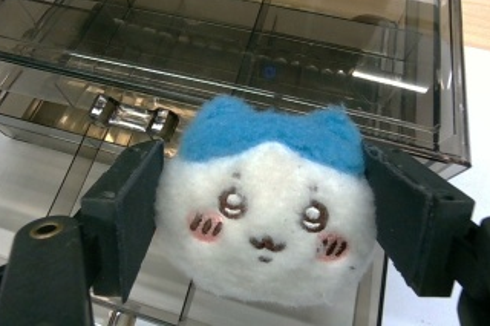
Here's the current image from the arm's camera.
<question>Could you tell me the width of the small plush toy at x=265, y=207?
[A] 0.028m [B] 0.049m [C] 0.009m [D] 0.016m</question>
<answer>[B]</answer>
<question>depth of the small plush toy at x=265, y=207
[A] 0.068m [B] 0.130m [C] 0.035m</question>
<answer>[A]</answer>
